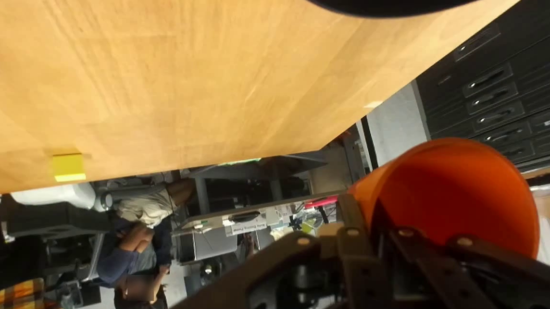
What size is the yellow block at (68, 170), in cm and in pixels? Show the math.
Physical size ≈ 3.7 cm
Opposite edges: (67, 154), (70, 181)
Apparent size = √((70 − 67)² + (181 − 154)²) = 27 px
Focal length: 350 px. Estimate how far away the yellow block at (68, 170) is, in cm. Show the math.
Distance = focal length × physical size ÷ apparent size = 350 × 3.7 ÷ 27 = 48.0 cm
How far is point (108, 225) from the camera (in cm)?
191.8
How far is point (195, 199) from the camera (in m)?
2.760
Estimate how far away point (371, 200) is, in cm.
14.6
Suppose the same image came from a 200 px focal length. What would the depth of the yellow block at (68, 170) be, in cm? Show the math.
Distance = focal length × physical size ÷ apparent size = 200 × 3.7 ÷ 27 = 27.4 cm
